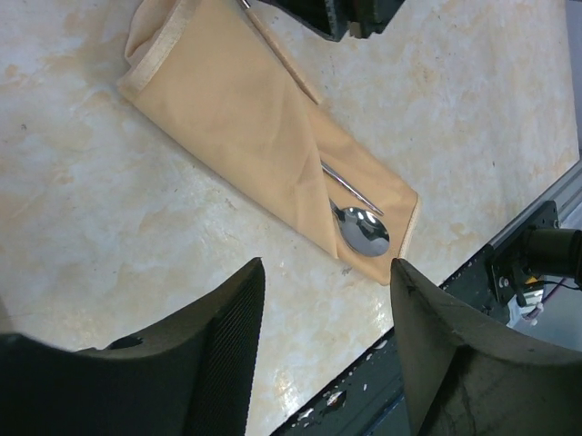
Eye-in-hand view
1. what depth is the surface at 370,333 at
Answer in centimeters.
34.5 centimeters.
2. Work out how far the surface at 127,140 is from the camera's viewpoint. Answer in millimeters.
Looks like 227 millimeters.
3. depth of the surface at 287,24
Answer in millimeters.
The camera is 281 millimeters from the surface at 287,24.
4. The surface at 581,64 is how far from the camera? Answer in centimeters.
It's 60.2 centimeters away.
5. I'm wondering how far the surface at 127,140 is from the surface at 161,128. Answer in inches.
The distance is about 0.8 inches.
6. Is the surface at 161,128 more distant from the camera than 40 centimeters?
no
